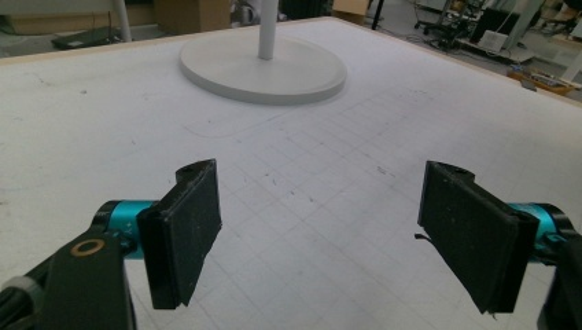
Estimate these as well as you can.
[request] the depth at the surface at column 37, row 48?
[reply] around 174.7 cm
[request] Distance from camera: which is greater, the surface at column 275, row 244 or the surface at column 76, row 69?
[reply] the surface at column 76, row 69
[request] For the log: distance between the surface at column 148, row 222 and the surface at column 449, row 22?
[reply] around 401.1 cm
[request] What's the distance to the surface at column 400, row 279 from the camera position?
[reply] around 17.0 cm
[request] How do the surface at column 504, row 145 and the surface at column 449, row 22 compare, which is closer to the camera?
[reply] the surface at column 504, row 145
